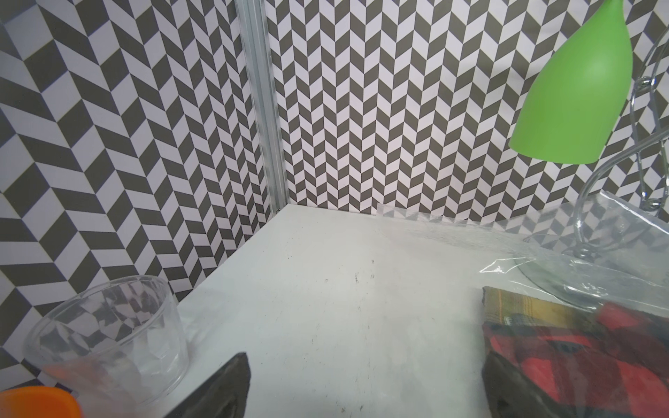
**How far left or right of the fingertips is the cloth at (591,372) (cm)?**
22.7 centimetres right.

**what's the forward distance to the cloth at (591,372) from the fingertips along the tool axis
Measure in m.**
0.068 metres.

